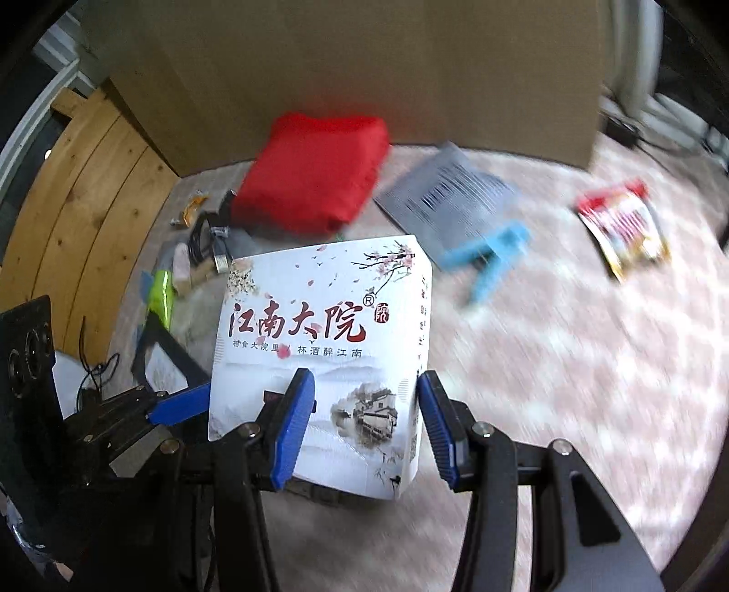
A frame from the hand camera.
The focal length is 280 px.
Prompt: How far away does the spot at [603, 332] sit from the point where this was shot?
Response: 98mm.

Prompt: What's the depth to the spot at [573, 424]?
Response: 93mm.

Prompt: Depth order question: does the spot at [147, 358] come after the spot at [273, 207] going away from the camera?
Response: Yes.

